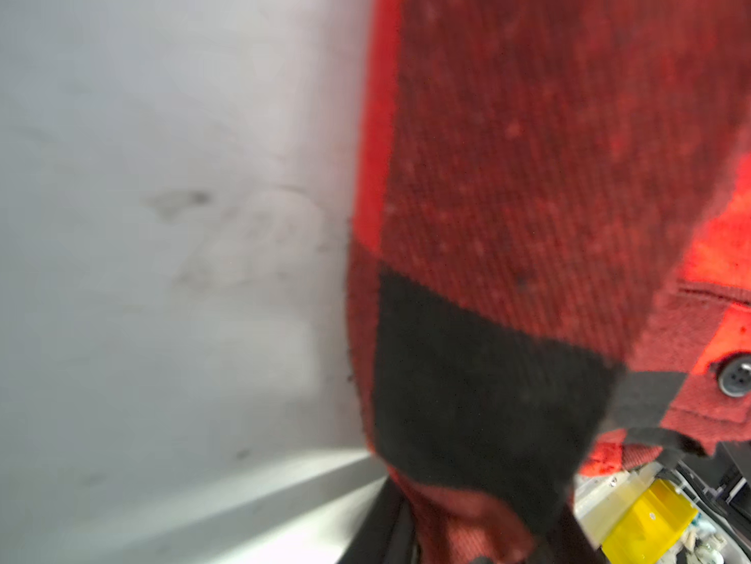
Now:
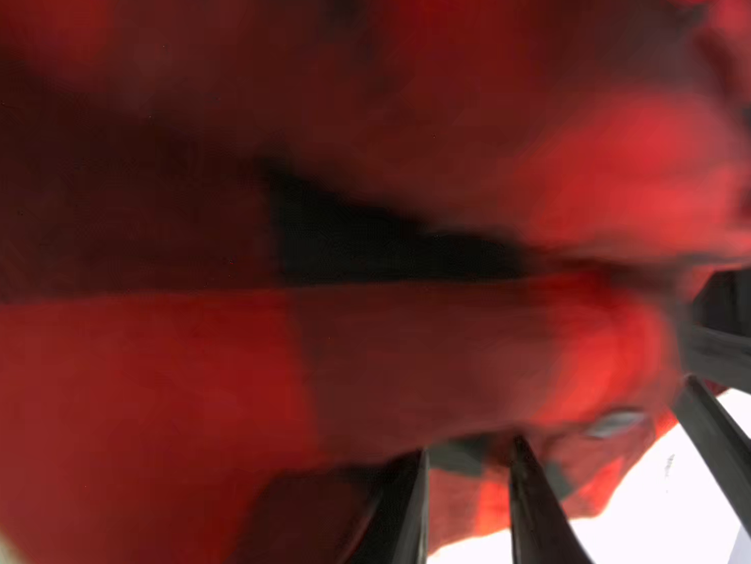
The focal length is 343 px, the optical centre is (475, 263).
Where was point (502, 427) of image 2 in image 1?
moved
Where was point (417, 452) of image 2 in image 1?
moved
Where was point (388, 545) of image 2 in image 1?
on the gripper
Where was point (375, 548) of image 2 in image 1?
on the gripper
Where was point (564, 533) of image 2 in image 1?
on the gripper
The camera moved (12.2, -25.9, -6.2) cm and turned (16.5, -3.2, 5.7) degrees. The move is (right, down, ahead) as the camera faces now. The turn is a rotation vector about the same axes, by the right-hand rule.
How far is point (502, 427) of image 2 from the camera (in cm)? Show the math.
In image 1: it moved, so can't triangulate
Estimated depth ≈ 8.8 cm
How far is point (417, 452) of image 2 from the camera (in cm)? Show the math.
In image 1: it moved, so can't triangulate
Estimated depth ≈ 8.4 cm
